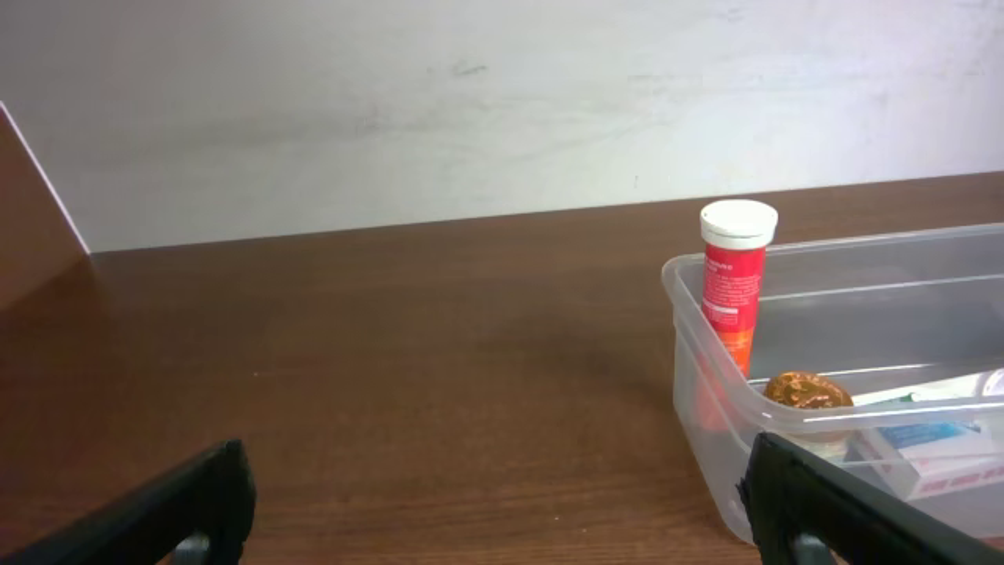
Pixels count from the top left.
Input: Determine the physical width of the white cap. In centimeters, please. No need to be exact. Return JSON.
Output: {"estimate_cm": 3}
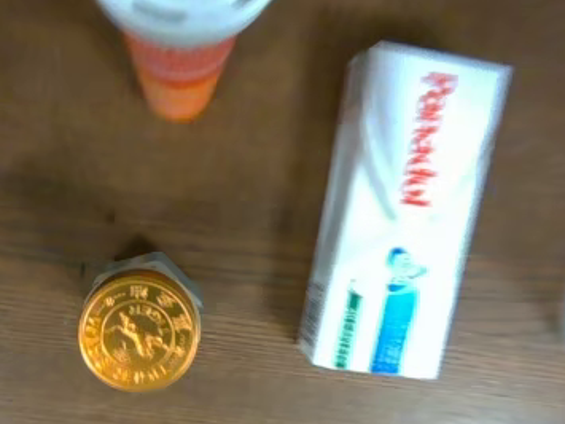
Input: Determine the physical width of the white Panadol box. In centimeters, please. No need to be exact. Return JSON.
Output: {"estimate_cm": 6}
